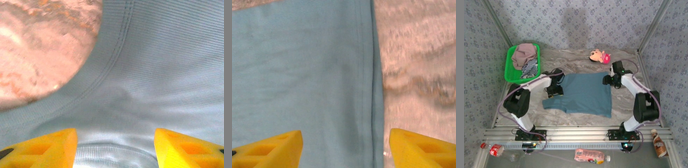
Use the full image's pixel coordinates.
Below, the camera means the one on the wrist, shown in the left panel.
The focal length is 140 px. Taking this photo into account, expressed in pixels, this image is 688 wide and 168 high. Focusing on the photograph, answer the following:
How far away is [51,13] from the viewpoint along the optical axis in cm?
9.3

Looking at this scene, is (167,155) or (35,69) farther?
(35,69)

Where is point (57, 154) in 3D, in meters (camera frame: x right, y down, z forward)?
(-0.026, 0.033, 0.064)

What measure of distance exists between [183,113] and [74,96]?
0.341 ft

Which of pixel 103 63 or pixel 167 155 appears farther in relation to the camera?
pixel 103 63

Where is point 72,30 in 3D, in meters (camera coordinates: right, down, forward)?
(-0.030, -0.039, 0.098)

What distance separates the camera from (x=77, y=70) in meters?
0.111

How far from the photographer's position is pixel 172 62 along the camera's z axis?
4.34 inches

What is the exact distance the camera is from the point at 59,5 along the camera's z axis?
9.1 cm

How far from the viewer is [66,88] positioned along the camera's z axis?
117 millimetres

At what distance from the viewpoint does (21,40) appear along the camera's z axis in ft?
0.328

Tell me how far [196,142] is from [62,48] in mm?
104

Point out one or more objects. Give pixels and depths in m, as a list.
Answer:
- table (39, 45): 0.102 m

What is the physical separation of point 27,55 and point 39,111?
52 mm

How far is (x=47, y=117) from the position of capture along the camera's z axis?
128mm

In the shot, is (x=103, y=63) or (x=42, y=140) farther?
(x=103, y=63)

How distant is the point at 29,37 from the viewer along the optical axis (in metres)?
0.099
